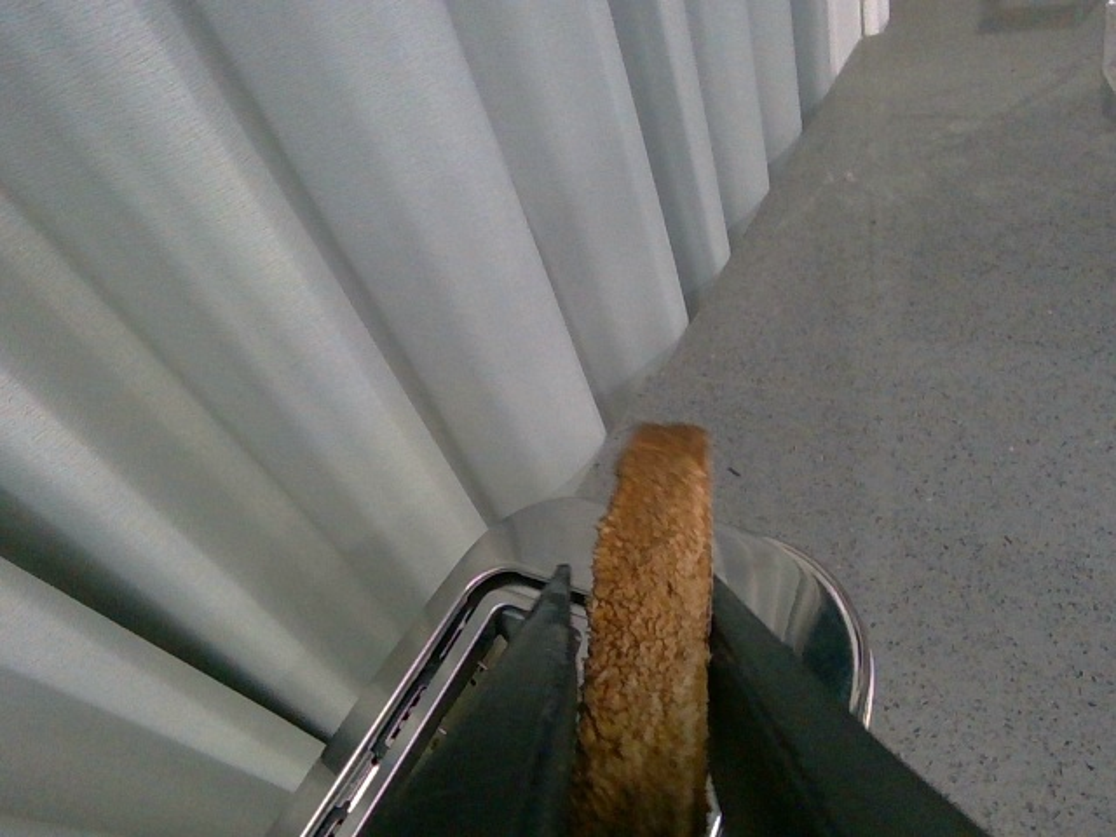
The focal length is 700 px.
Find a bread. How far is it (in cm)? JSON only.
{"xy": [640, 771], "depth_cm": 7.8}
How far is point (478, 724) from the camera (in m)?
0.07
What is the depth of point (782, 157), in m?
0.79
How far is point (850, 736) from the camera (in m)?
0.07
